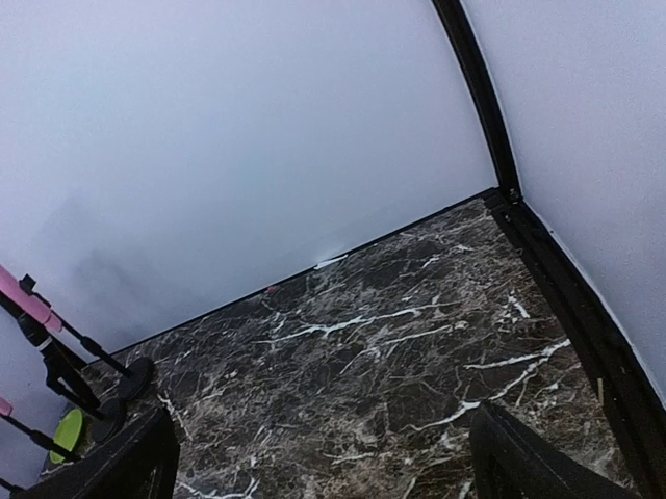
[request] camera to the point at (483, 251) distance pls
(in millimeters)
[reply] 451 millimeters
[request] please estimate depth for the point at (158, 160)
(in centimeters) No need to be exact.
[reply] 52 centimeters
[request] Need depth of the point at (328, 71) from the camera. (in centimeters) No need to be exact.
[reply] 45 centimeters
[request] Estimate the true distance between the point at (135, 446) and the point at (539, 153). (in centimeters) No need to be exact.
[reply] 49 centimeters
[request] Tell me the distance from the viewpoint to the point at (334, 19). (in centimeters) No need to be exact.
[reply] 41 centimeters
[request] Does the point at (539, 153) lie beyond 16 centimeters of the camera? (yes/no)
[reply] yes
